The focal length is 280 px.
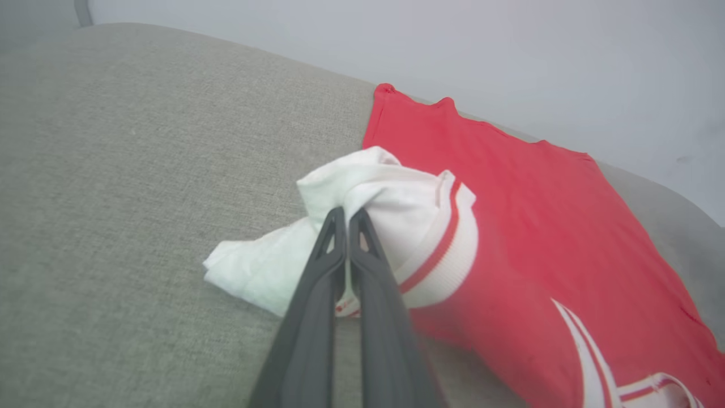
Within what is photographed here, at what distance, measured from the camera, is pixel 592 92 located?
564 millimetres

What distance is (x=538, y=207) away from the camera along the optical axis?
0.908 feet

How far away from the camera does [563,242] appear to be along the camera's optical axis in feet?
0.817

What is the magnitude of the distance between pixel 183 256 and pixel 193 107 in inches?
5.81

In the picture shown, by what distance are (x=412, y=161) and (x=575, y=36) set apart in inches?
19.54

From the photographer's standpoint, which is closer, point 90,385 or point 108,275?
point 90,385

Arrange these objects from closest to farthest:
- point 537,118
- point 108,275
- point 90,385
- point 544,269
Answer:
point 90,385, point 108,275, point 544,269, point 537,118

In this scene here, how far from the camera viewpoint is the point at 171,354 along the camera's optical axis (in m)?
0.125

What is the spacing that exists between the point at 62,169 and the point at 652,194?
27.80 inches

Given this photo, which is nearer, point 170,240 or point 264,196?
point 170,240

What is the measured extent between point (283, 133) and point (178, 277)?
5.59 inches

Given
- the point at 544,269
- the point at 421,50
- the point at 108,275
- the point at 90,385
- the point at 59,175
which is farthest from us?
the point at 421,50

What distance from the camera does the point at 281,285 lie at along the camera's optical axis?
12.7 cm

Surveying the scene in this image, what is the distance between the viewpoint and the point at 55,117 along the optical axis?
19.4 centimetres

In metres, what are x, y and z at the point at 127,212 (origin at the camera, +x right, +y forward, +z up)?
(-0.138, 0.160, -0.010)

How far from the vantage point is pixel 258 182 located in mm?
199

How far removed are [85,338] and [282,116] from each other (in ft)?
0.679

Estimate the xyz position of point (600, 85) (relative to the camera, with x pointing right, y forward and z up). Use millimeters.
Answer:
(499, 554, 228)

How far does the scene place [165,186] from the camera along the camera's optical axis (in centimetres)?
17.7

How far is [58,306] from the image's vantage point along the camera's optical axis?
0.123m

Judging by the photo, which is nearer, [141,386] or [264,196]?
[141,386]

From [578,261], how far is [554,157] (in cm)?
18.6

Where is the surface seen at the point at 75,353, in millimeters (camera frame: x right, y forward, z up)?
(-127, 115, -71)
